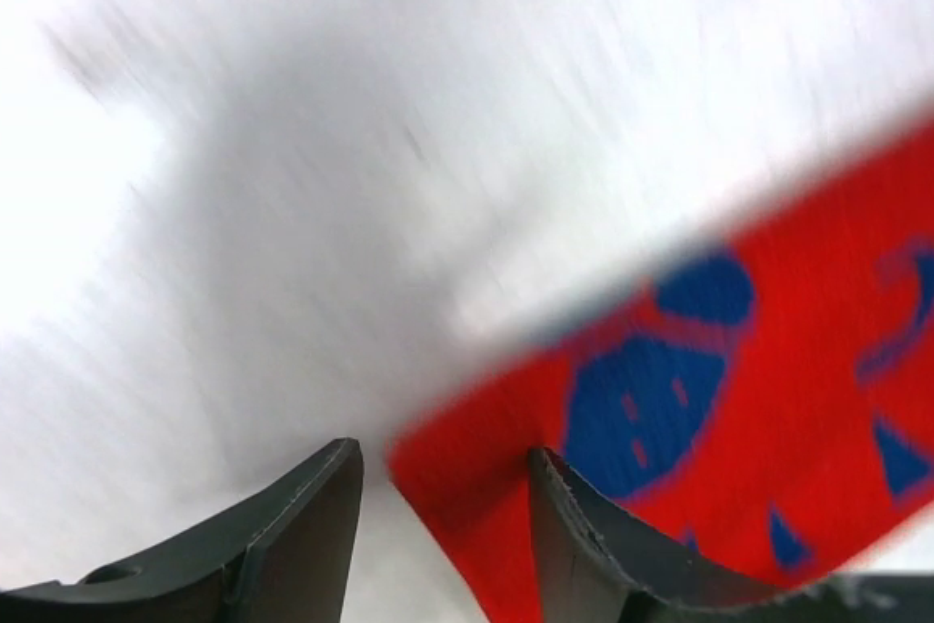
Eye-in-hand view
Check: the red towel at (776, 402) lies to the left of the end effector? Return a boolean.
False
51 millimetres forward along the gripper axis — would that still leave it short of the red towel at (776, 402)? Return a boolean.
False
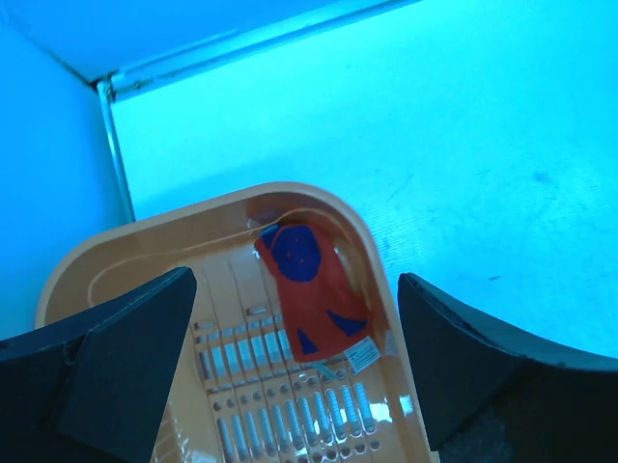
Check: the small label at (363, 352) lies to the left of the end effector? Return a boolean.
False
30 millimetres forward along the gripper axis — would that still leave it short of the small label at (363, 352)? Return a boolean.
True
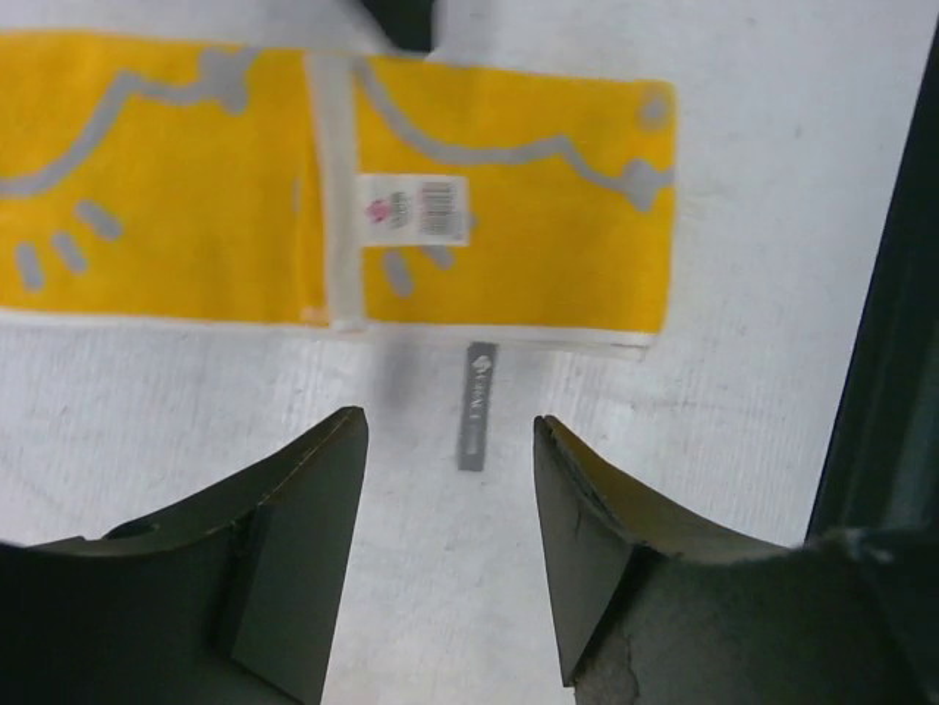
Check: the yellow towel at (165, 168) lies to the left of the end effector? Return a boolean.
True
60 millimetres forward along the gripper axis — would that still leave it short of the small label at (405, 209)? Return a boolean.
True
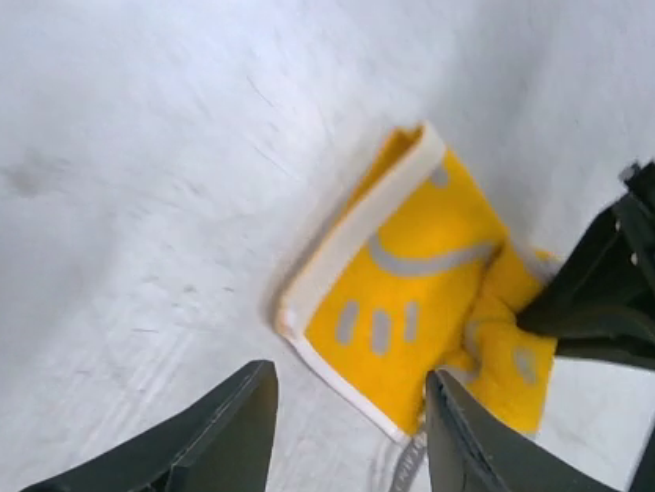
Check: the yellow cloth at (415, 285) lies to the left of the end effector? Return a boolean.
False
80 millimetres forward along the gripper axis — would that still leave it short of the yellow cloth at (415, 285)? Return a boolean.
True
